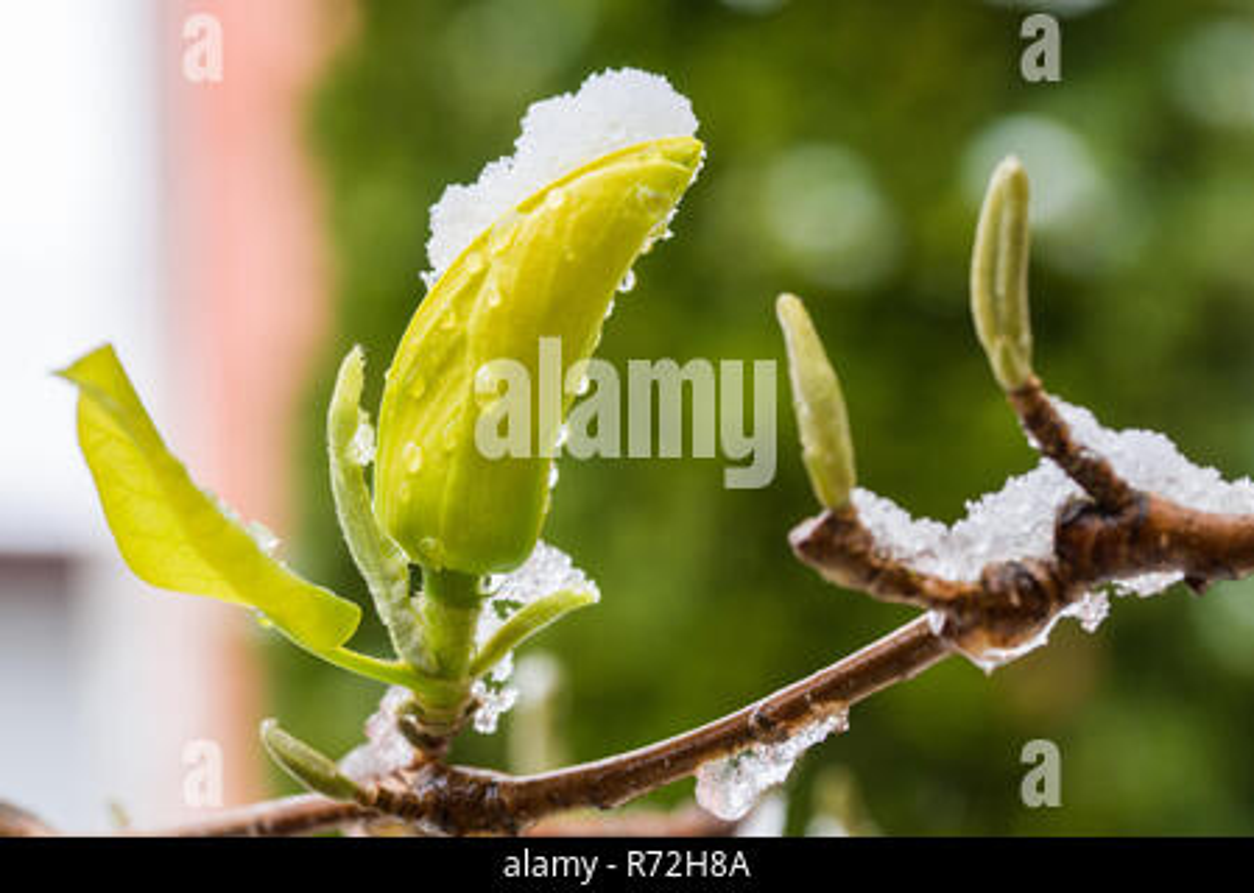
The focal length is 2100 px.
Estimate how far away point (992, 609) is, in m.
0.226
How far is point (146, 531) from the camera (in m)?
0.244
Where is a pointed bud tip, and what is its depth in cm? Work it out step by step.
Pixel: (1004, 274)
Edges: (1004, 160), (1004, 389)
Size in pixels = 389 - 160 = 229 px
Physical size ≈ 2.4 cm
Depth = focal length · physical size / size in pixels = 2100 · 2.4 / 229 = 22.0 cm
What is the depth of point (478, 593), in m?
0.257
